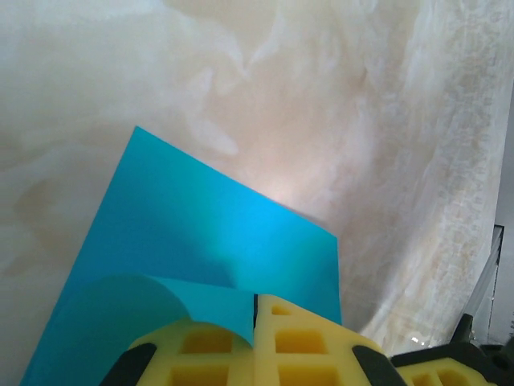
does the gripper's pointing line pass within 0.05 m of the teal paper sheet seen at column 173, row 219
yes
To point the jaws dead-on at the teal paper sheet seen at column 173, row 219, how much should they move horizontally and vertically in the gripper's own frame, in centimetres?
left 2.2 cm, up 2.8 cm
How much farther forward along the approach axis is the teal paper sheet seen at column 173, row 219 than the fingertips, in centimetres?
0.6 cm
